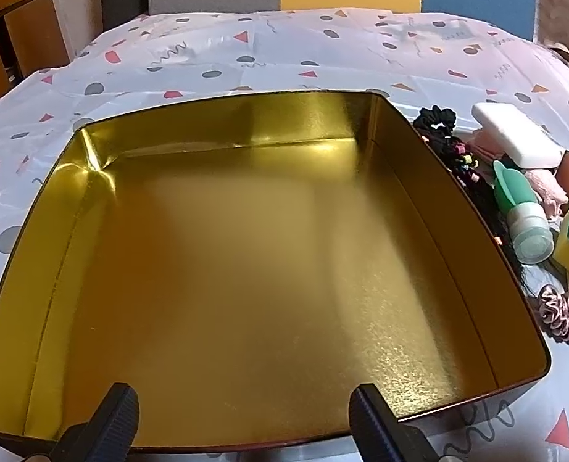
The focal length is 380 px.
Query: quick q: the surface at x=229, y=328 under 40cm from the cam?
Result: Yes
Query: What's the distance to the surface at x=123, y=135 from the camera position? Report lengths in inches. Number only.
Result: 12.7
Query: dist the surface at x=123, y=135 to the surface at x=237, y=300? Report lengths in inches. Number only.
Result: 8.1
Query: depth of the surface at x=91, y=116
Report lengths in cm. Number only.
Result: 38.5
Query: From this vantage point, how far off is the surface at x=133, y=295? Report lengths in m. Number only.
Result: 0.224
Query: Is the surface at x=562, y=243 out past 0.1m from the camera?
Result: Yes
